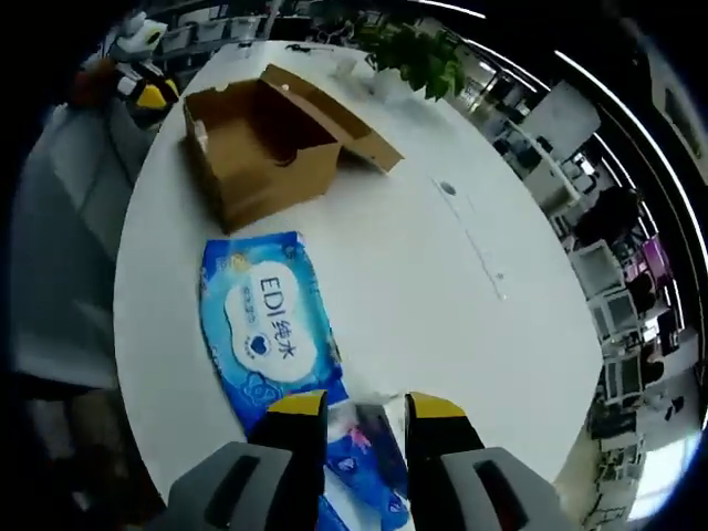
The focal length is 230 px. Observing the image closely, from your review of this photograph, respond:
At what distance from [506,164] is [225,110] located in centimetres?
100.5

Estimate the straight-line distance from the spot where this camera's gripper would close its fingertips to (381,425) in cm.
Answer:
7.7

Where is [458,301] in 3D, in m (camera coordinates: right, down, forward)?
(0.138, 0.026, 0.326)

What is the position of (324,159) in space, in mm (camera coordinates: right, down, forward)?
(-48, -148, 250)

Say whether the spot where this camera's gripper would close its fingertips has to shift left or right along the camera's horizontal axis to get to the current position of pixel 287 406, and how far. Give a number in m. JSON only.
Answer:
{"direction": "left", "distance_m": 0.045}

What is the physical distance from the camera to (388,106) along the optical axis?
568 mm

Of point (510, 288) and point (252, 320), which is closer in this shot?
point (252, 320)

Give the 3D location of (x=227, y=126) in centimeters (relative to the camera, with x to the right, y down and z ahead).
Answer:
(-26.3, -30.1, 31.5)

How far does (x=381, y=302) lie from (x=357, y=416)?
0.449 ft

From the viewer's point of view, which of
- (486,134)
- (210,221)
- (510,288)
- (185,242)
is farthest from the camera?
(486,134)

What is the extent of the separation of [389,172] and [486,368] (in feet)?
1.223

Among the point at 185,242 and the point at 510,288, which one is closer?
the point at 185,242

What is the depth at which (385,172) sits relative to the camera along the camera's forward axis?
386 mm

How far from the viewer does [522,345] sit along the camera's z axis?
1.127 feet

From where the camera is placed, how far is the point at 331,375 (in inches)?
7.55

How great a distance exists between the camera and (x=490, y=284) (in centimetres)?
37.1

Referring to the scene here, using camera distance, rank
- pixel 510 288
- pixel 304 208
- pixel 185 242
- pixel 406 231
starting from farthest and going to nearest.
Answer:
pixel 510 288 > pixel 406 231 > pixel 304 208 > pixel 185 242

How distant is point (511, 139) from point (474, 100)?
181.5 cm

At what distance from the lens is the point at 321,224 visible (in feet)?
0.972

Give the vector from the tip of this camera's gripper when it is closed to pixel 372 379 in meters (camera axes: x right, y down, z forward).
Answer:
(-0.003, 0.047, 0.107)

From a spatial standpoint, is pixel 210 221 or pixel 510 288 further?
pixel 510 288

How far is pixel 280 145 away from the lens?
330mm

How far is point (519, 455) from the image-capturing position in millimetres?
245

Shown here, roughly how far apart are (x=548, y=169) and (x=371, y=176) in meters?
2.935

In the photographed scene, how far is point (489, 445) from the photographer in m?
0.240

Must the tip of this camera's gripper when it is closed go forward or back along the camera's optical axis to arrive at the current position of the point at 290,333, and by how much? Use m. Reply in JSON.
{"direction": "forward", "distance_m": 0.066}

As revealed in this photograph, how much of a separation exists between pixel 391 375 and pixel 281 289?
0.148 metres
